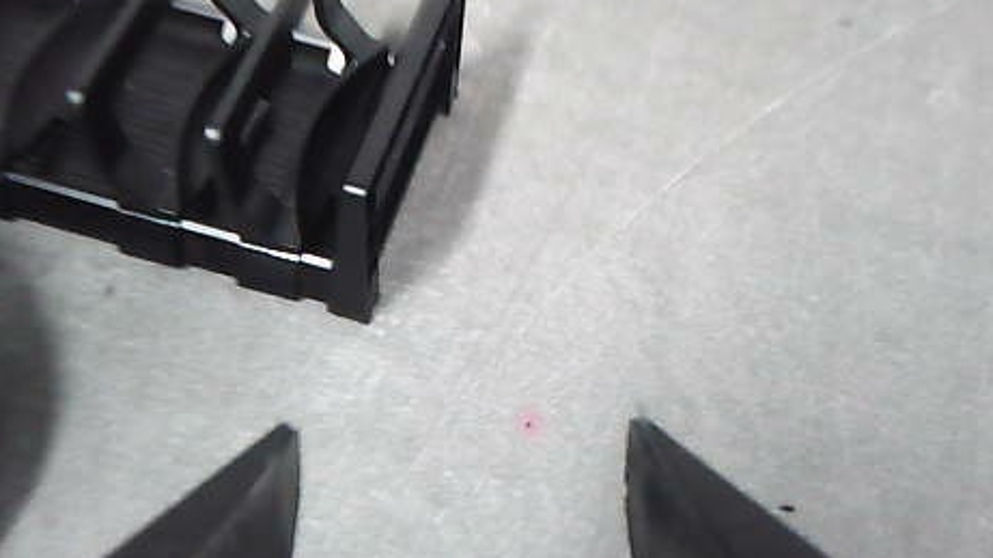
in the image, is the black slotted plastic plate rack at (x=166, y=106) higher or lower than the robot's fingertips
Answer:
Higher
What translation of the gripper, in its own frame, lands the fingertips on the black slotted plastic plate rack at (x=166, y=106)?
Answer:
Left: 0.120 meters, down: 0.028 meters and forward: 0.283 meters
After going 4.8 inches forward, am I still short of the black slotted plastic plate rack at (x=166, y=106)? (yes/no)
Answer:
Yes
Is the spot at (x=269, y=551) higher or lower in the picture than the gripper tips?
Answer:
Lower
